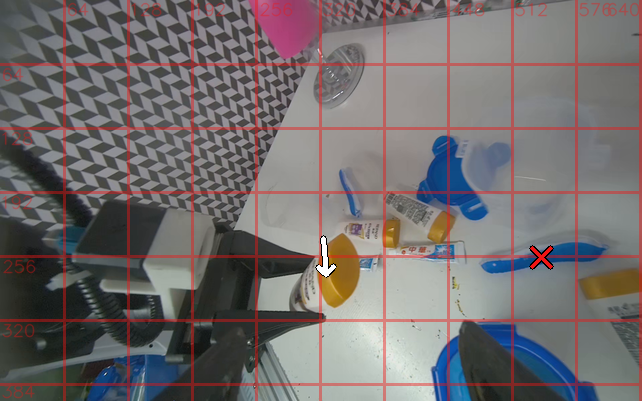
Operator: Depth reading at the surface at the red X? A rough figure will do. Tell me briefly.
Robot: About 10 inches from the camera.
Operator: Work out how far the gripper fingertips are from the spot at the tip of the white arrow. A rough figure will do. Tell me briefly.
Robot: I'd put it at 2 inches.
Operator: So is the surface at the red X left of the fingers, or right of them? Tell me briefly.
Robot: My answer: right.
